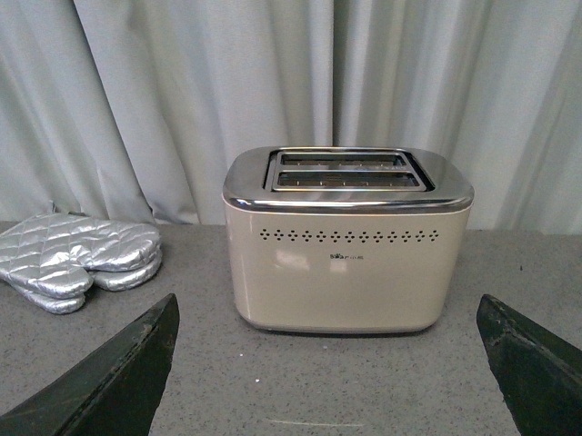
Query: I need the actual distance from point column 165, row 416 to the toaster at pixel column 350, row 264, not the on-screen one.
a: 50.2 centimeters b: 242.8 centimeters c: 110.4 centimeters d: 22.8 centimeters
Result: d
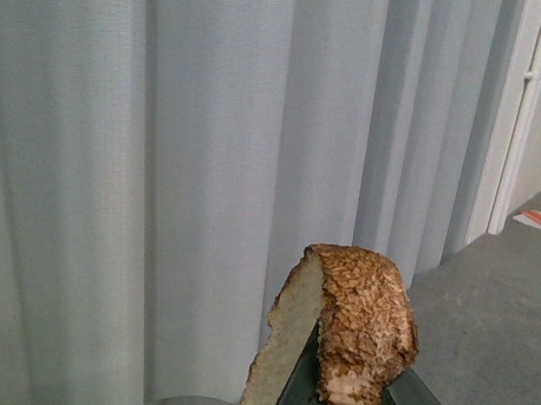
Query: I need the actual distance from point column 242, row 334 to the bread at pixel column 357, row 315, not the on-screen one.
a: 19.8 centimeters b: 40.2 centimeters c: 9.8 centimeters
Result: b
